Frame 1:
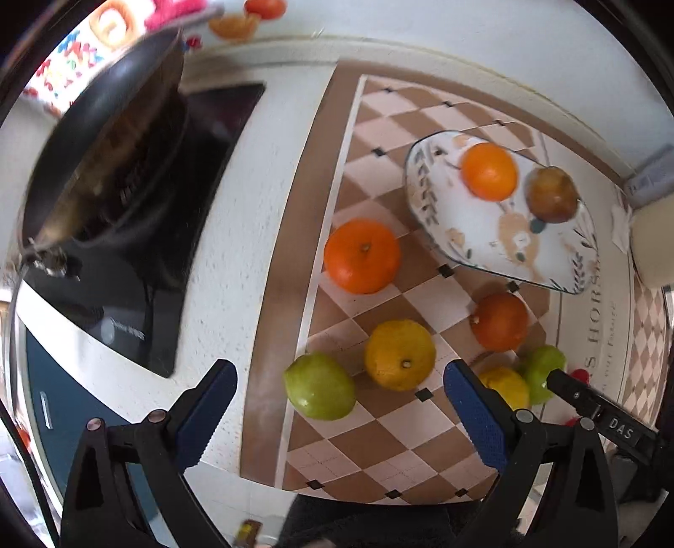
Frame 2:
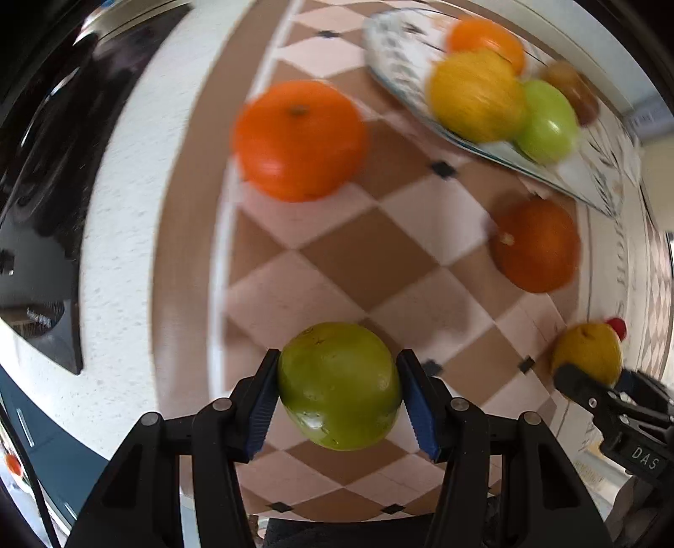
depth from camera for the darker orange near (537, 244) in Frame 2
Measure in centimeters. about 9.0 cm
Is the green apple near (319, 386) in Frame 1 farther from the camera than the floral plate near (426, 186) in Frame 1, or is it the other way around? the floral plate
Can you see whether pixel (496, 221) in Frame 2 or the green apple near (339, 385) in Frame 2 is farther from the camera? pixel (496, 221) in Frame 2
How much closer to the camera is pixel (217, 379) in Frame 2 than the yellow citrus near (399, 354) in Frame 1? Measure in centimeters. 4.8 cm
